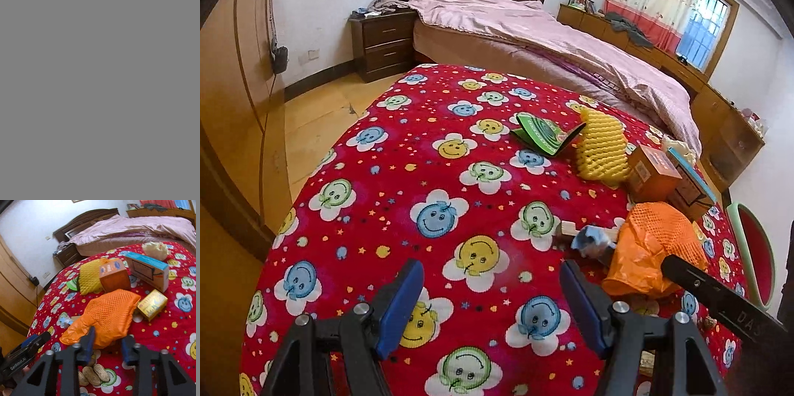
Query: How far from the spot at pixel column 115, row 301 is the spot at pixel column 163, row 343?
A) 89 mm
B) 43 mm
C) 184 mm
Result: A)
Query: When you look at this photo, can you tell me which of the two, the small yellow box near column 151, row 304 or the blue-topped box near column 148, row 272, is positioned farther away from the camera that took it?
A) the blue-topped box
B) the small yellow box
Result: A)
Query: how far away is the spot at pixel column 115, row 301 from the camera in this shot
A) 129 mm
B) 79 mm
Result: A)
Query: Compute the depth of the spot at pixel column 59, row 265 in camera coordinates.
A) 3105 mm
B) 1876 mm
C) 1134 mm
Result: B)
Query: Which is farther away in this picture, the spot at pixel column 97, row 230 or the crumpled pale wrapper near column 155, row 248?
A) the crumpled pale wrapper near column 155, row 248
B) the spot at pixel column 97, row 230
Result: B)
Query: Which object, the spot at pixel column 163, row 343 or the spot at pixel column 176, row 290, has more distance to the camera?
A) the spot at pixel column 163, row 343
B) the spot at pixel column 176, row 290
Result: B)
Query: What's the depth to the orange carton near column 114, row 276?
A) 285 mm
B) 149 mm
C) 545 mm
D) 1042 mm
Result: B)
